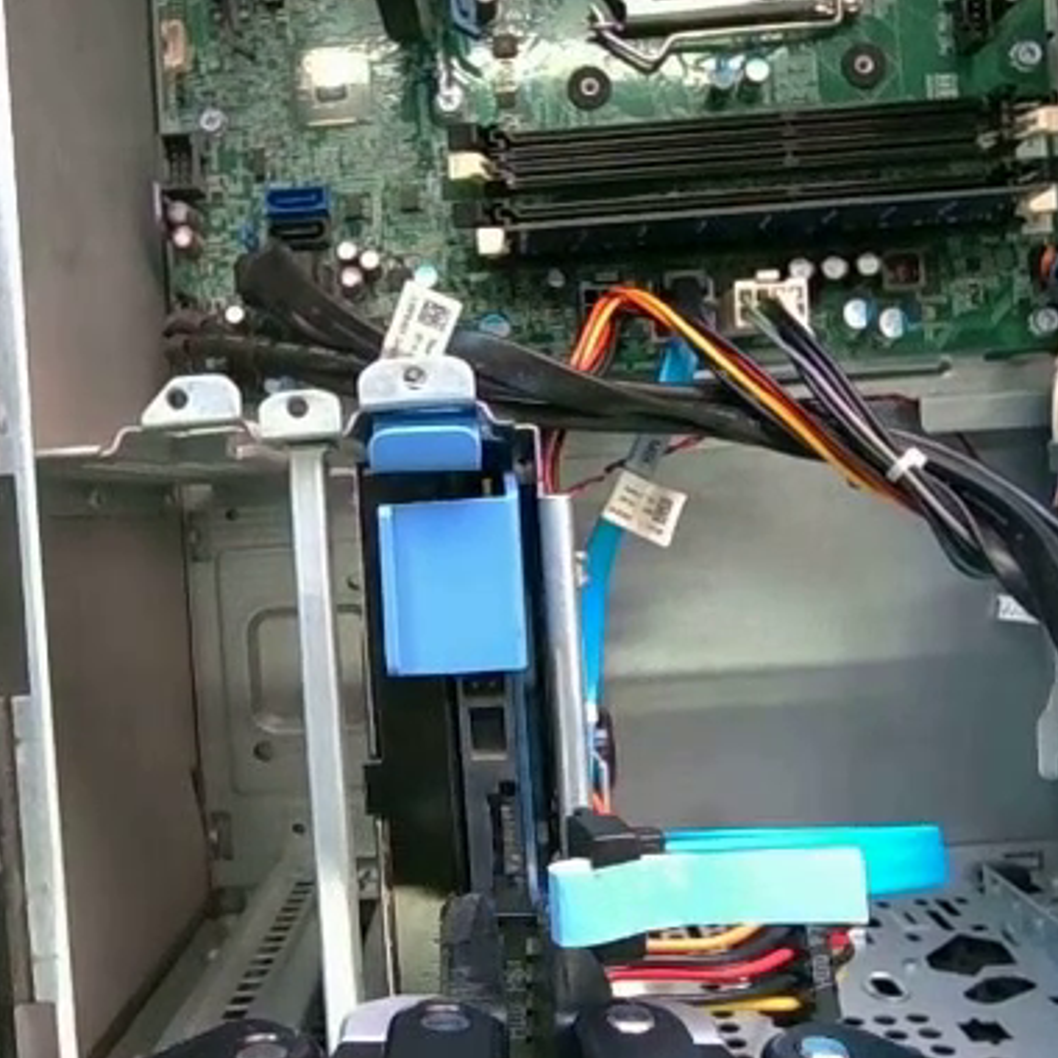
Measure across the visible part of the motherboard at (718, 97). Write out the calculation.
Real span ≈ 24.2 cm
Opposite edges: (157, 97), (1051, 97)
Span in the image = 1051 - 157 = 894 px
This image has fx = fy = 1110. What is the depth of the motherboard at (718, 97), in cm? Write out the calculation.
Depth = focal length × real span / span in the image = 1110 × 24.2 / 894 = 30.0 cm
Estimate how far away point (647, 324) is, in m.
0.295
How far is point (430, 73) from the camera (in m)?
0.306
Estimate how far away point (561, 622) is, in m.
0.166
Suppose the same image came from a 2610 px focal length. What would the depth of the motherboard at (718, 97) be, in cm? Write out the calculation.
Depth = focal length × real span / span in the image = 2610 × 24.2 / 894 = 70.7 cm
